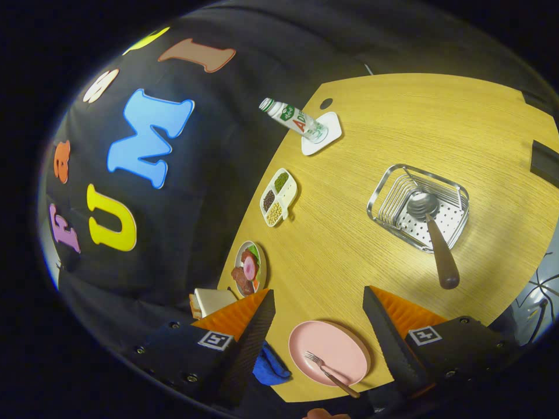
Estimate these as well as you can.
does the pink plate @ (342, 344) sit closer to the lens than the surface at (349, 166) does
Yes

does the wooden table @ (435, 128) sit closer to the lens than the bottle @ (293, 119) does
Yes

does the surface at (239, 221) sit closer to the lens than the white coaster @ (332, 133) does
No

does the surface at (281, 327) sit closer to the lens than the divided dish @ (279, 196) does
Yes

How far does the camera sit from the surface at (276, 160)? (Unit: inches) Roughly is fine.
About 25 in

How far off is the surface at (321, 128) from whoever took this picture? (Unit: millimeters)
About 452 mm

